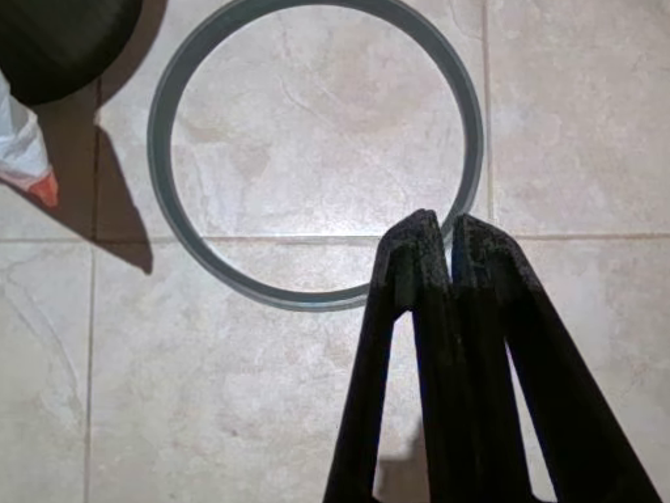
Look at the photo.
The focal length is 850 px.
<question>Along the viewing direction, how far away is the spot at pixel column 88, row 435?</question>
<answer>Approximately 0.639 m.</answer>
<question>How far into the scene is the spot at pixel column 603, row 170, counting from the camera?</question>
<answer>I'd estimate 0.642 m.</answer>
<question>How much is the distance from the spot at pixel column 72, row 271 to the spot at pixel column 631, row 413?</question>
<answer>About 0.436 m apart.</answer>
<question>Depth of the spot at pixel column 105, row 334 from the viewer?</question>
<answer>About 0.649 m from the camera.</answer>
<question>Checking: how far is the spot at pixel column 72, row 271 from my camera right now?</question>
<answer>It's roughly 0.658 m from the lens.</answer>
<question>Along the viewing direction, how far away is the spot at pixel column 508, row 211?</question>
<answer>0.642 m from the camera.</answer>
